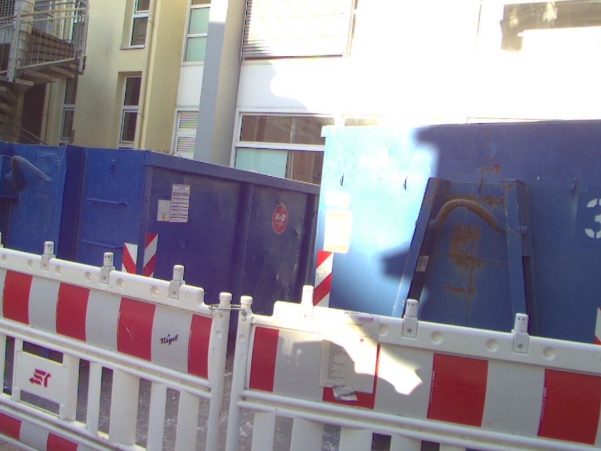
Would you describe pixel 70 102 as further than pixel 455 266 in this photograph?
Yes

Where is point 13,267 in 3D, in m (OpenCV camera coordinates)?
(-2.55, 0.36, 4.65)

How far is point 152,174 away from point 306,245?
4567 millimetres

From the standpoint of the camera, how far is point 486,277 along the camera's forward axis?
344 centimetres

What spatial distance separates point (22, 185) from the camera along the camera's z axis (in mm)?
4605

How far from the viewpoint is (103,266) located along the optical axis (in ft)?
13.3

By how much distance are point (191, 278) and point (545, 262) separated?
259cm

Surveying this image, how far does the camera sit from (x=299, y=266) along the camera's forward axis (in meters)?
6.02

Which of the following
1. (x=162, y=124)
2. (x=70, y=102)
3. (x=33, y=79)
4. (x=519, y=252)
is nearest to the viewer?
(x=519, y=252)

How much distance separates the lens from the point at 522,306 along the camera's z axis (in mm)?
3108

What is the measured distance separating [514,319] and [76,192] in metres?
3.21

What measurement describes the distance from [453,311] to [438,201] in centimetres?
66

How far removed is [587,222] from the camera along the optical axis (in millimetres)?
3144

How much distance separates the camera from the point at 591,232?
10.3 ft

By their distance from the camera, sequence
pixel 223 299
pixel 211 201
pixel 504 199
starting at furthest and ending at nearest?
pixel 223 299, pixel 211 201, pixel 504 199

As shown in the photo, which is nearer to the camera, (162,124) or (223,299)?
(223,299)

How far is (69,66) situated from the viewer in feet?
32.3

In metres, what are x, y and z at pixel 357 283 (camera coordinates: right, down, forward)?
(0.39, 0.39, 3.93)

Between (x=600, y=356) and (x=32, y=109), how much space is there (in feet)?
46.6

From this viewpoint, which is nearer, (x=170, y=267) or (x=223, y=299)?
(x=170, y=267)

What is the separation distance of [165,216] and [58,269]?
36.5 inches

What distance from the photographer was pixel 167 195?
4.10m

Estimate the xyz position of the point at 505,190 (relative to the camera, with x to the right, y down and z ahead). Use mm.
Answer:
(1198, -197, 3391)
